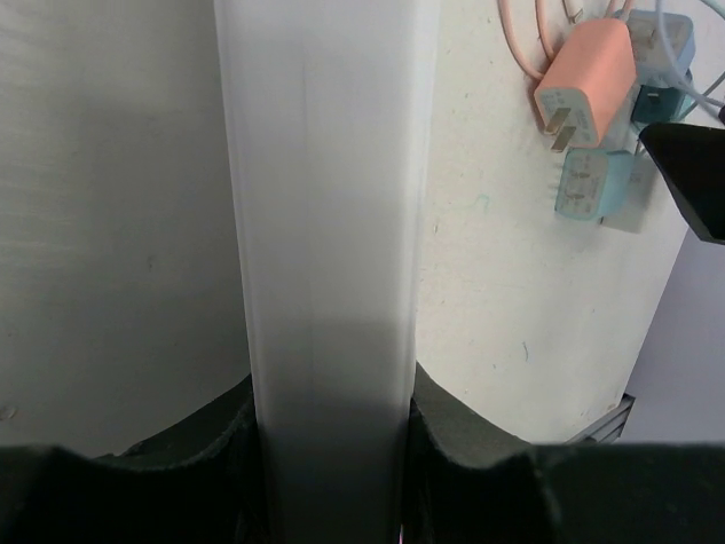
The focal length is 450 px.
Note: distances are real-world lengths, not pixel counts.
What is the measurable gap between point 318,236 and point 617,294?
0.476m

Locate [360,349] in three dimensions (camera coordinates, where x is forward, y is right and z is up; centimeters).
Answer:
(7.9, 0.0, -1.4)

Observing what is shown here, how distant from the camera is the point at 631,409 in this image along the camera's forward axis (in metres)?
0.710

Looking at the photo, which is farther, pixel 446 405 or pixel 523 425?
pixel 523 425

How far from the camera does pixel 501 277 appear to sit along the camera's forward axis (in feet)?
0.859

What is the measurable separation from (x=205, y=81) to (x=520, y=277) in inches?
8.81

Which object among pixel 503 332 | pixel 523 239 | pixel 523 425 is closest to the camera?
pixel 523 239

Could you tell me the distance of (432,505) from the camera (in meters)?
0.067

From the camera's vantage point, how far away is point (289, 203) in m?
0.067

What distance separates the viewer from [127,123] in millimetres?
103

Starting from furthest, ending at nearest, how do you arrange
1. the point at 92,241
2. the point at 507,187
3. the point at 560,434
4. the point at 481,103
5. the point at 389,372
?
the point at 560,434, the point at 507,187, the point at 481,103, the point at 92,241, the point at 389,372

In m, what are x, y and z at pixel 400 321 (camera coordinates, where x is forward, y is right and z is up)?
(0.078, 0.007, -0.009)

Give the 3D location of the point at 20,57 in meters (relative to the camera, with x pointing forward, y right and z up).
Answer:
(0.087, -0.067, 0.042)

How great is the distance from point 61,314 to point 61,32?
0.061 m

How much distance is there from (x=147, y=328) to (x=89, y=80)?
62 millimetres

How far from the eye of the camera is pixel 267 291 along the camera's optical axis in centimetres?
7.3

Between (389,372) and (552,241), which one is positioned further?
(552,241)

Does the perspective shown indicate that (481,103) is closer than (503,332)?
Yes

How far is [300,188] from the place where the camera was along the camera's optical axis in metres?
0.066

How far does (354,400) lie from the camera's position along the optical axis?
0.271 feet

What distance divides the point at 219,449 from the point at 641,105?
37.2 cm

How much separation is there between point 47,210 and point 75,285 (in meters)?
0.019

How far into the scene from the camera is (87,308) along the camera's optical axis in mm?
109
